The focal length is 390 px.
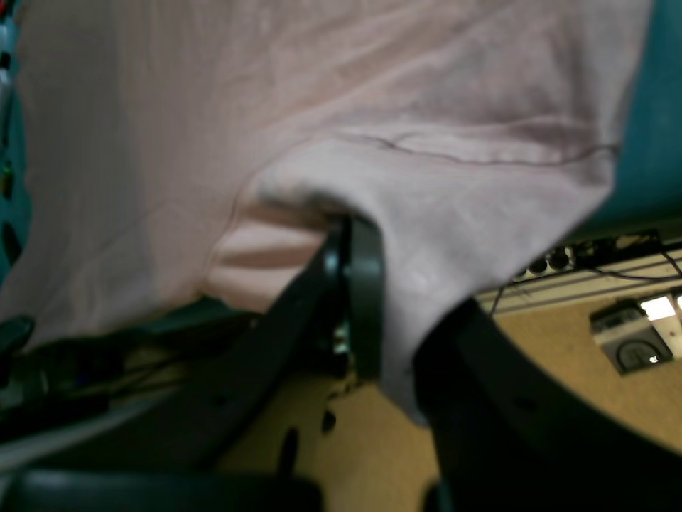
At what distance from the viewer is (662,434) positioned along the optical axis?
670 mm

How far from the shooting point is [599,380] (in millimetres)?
738

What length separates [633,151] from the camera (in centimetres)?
11.2

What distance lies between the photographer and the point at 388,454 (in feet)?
3.639

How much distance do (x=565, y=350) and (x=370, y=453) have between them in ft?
2.165

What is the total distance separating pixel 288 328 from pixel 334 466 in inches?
52.95

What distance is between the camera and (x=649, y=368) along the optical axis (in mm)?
681

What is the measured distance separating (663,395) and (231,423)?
90.1cm

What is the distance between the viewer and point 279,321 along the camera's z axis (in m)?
0.077

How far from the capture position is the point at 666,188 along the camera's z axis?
0.368 ft

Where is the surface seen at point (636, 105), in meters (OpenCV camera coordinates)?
(0.090, -0.046, 0.110)

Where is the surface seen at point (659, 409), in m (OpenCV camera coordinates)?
(0.596, 0.287, 0.672)

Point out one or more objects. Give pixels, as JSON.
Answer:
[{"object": "sleeve cloth", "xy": [461, 214]}]

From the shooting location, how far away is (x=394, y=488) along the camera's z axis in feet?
3.615
